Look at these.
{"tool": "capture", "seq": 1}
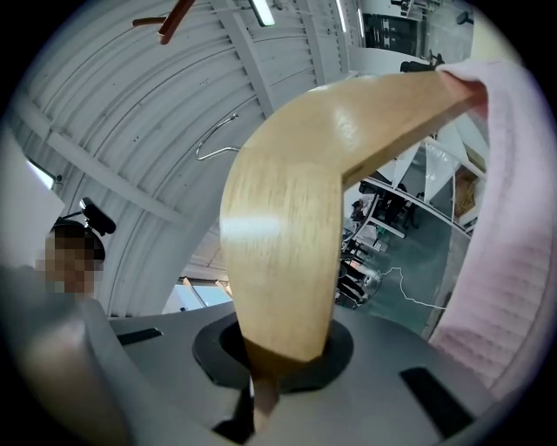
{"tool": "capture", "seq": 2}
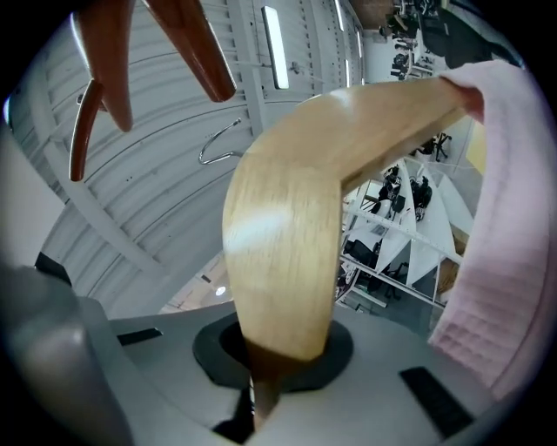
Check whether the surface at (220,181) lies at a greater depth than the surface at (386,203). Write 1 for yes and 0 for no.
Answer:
1
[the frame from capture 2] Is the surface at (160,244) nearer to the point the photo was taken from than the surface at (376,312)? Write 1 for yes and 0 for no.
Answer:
1
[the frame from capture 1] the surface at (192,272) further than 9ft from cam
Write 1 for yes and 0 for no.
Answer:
1
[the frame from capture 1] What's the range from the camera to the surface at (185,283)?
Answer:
12.3ft
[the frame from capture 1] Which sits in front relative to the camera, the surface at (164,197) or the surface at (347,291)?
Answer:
the surface at (164,197)
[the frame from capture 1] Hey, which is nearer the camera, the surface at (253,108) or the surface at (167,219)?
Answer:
the surface at (167,219)
